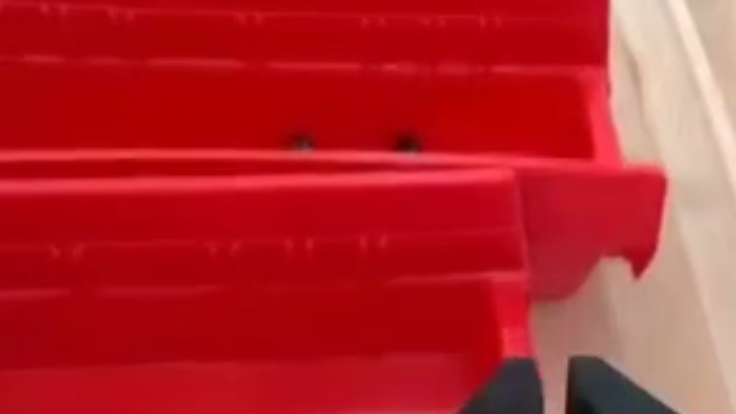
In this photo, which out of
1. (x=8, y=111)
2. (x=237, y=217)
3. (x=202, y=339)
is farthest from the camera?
(x=8, y=111)

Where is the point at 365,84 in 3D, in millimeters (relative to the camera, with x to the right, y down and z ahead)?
(0, -51, 348)

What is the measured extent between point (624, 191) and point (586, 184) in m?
0.015

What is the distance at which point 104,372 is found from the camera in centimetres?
31.4

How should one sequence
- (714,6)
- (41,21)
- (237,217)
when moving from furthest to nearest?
(714,6) > (41,21) > (237,217)

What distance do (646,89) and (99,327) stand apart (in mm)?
287

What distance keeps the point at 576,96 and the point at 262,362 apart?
170 mm

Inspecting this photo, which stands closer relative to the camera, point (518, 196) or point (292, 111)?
point (518, 196)

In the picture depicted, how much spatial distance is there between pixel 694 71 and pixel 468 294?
0.730 ft

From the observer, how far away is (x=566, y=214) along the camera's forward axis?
269 mm

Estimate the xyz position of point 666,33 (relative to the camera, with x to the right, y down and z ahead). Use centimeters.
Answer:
(16.6, -9.6, 44.4)

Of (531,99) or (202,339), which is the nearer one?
(202,339)

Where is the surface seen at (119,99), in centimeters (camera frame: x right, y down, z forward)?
(-9.9, -4.3, 35.2)

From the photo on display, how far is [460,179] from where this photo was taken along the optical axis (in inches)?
9.74

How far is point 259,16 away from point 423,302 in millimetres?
126

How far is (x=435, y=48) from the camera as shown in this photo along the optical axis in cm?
33.6

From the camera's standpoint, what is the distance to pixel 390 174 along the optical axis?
24.6 cm

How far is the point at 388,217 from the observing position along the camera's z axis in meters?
0.256

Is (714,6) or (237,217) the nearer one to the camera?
(237,217)

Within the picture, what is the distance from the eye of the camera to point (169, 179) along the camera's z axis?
245 millimetres

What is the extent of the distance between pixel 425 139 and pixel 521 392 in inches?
11.20

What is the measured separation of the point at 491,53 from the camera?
0.337 meters

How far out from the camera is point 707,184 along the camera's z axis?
1.250 feet
